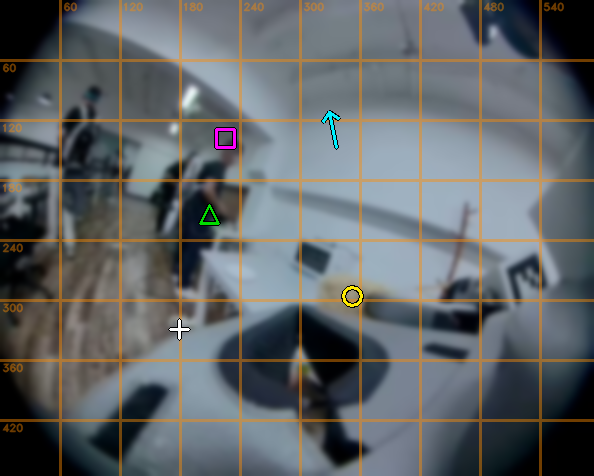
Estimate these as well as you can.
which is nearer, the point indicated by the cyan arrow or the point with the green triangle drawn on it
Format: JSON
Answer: {"value": "point with the green triangle drawn on it"}
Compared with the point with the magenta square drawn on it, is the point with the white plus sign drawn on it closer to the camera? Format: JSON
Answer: {"value": true}
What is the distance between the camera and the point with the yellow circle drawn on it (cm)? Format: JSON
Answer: {"value_cm": 14}
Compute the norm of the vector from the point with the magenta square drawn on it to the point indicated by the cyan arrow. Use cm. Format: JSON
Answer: {"value_cm": 315}
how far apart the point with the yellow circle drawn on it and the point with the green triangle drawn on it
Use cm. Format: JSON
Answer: {"value_cm": 134}
